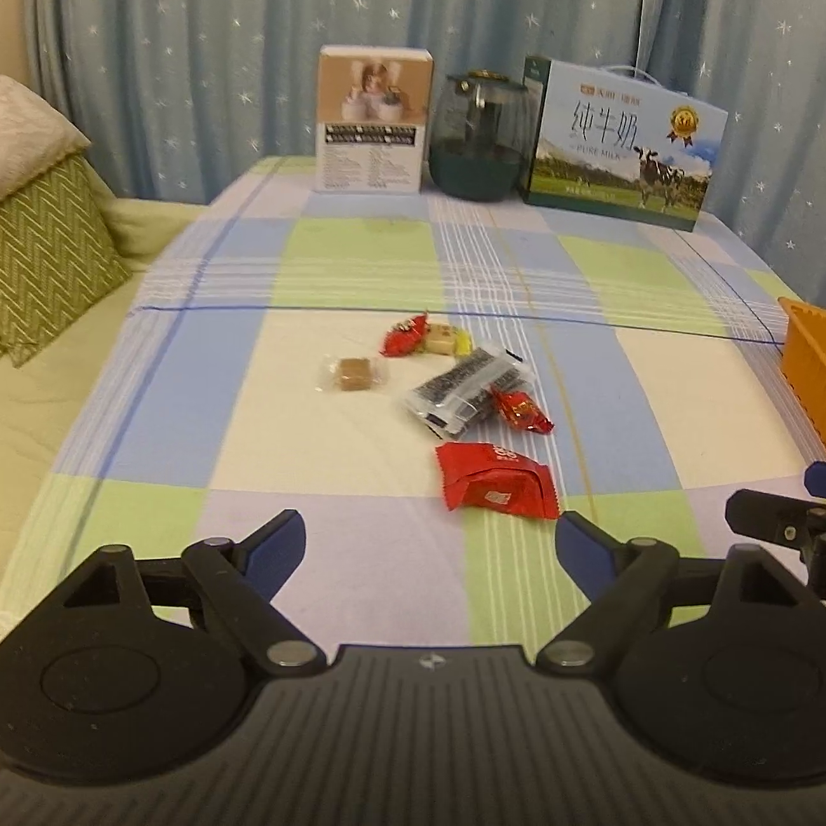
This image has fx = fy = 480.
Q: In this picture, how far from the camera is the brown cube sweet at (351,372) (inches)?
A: About 12.2 in.
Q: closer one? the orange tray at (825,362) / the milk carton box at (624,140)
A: It looks like the orange tray is nearer.
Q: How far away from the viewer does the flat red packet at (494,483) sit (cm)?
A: Looks like 24.4 cm.
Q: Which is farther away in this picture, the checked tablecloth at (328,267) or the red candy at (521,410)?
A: The more distant is the checked tablecloth.
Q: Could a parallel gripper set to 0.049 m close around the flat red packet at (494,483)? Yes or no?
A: Yes.
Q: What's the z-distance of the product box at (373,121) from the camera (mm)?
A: Close to 493 mm.
